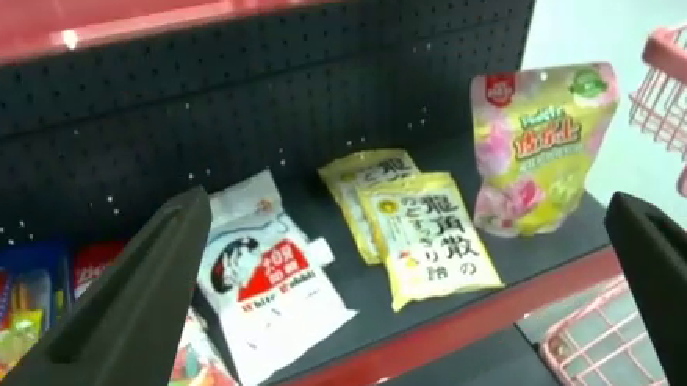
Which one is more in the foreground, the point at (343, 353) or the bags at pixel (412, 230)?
The point at (343, 353)
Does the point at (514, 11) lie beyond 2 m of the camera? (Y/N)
N
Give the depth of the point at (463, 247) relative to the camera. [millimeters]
Approx. 591 mm
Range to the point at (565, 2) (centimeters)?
Approx. 249.5 cm
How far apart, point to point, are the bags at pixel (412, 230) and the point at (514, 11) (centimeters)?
Approx. 34.2 cm
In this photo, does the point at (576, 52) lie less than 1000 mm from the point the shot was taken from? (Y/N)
N
